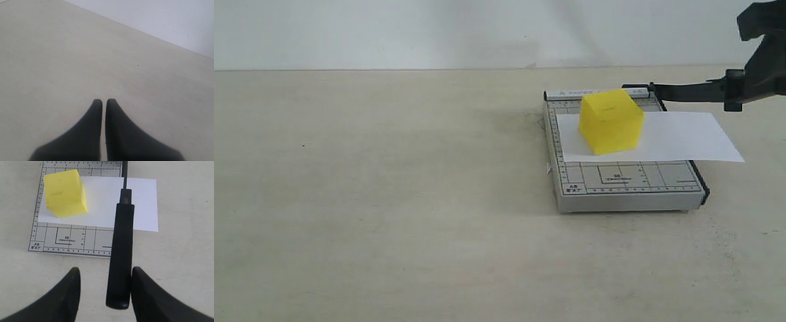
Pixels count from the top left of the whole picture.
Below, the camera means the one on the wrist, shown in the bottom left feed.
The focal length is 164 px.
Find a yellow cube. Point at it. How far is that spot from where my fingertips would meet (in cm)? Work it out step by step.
Where the fingertips would meet: pixel (105, 278), depth ≈ 12.0 cm
Yellow cube: pixel (65, 193), depth ≈ 28.1 cm
Ahead = object depth - fingertip depth = 28.1 - 12.0 = 16.1 cm
Right of the fingertips ≈ -6.9 cm
Down from the fingertips ≈ -10.2 cm
Straight-line distance = sqrt(ahead^2 + right^2 + down^2) = sqrt(16.1^2 + (-6.9)^2 + (-10.2)^2) = 20.3 cm
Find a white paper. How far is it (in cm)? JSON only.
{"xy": [140, 204], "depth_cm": 33.9}
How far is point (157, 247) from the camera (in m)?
0.342
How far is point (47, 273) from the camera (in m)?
0.357
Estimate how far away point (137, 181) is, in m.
0.365
